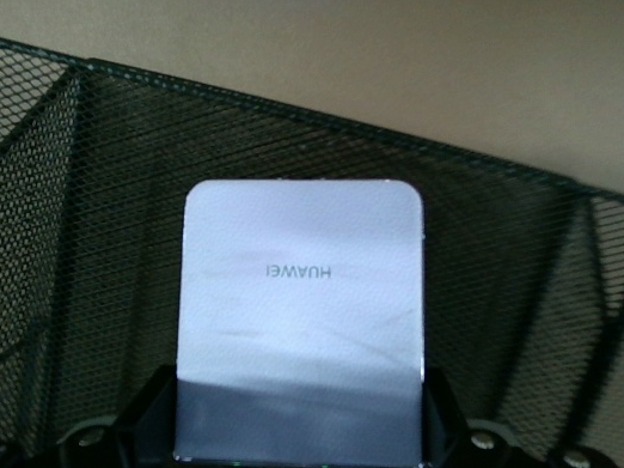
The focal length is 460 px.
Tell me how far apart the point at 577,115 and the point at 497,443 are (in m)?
0.17

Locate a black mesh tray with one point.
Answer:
[524,262]

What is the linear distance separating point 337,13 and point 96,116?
0.12 metres

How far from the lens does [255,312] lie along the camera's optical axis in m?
0.15

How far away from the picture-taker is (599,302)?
0.19m

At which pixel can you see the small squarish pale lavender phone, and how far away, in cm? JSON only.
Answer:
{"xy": [303, 286], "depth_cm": 14.7}

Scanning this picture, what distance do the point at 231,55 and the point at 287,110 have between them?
0.04 meters

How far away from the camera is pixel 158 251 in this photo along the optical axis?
0.24 metres

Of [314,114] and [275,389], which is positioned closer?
[275,389]

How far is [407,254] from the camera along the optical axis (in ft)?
0.48

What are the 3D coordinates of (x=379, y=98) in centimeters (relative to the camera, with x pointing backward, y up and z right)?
(-21.3, 6.3, 3.2)

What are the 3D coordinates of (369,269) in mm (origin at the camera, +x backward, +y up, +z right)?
(-146, -11, 18)

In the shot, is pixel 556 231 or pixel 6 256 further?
pixel 556 231

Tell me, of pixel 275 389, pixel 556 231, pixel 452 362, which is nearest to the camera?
pixel 275 389

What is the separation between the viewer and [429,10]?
0.20m

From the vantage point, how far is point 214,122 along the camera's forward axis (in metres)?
0.22

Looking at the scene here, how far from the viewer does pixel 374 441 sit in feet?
0.45

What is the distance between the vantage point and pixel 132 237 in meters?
0.24

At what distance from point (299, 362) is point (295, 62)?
0.447ft
